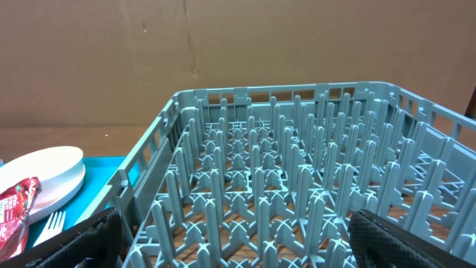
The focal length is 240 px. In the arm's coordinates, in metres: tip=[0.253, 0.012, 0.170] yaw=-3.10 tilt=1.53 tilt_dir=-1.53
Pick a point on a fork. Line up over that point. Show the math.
Fork: at (55, 223)
Going straight down, the gripper lands: below the picture
Offset right in the picture ≈ -0.258 m
Offset up in the picture ≈ 0.166 m
Picture right, in the arm's axes = (cos(yaw), sin(yaw)) = (cos(-3.10), sin(-3.10)) = (-0.999, -0.042)
Picture up, in the arm's axes = (-sin(yaw), cos(yaw)) = (0.042, -0.999)
Move = offset right × picture right + offset up × picture up = -0.258 × (-0.999, -0.042) + 0.166 × (0.042, -0.999) = (0.265, -0.155) m
New position = tip + move = (0.253, 0.012) + (0.265, -0.155) = (0.518, -0.143) m
Distance to move = √(0.265² + (-0.155)²) = 0.307 m
Already lined up (within 0.02 m)? 0.307 ≥ 0.02, so no
